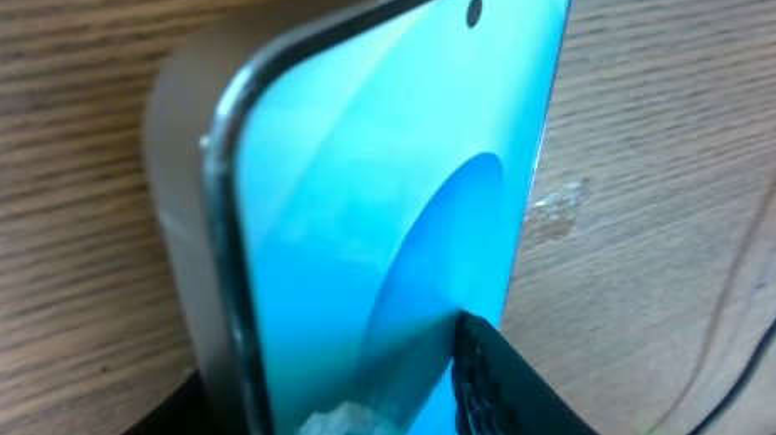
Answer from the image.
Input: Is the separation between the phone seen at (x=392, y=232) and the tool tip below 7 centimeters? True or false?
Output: true
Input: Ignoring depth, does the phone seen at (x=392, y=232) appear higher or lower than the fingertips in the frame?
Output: higher
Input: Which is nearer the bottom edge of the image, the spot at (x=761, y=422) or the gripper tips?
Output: the spot at (x=761, y=422)
